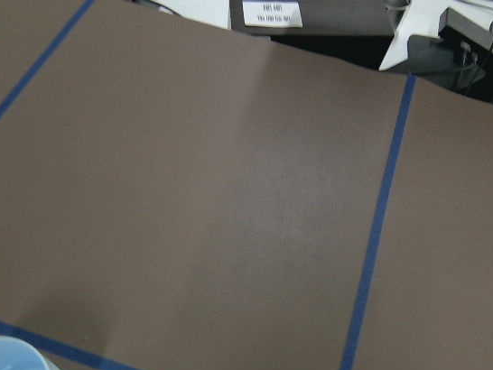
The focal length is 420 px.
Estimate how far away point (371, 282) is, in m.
0.371
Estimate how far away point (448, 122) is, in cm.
43.5
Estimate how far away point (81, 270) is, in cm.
34.8
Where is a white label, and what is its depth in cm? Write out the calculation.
Pixel: (262, 13)
Opposite edges: (244, 13), (299, 15)
Span in the image = sqrt((299 - 244)^2 + (15 - 13)^2) = 55 px
Physical span ≈ 6.2 cm
Depth = focal length * physical span / span in the image = 420 * 6.2 / 55 = 47.3 cm
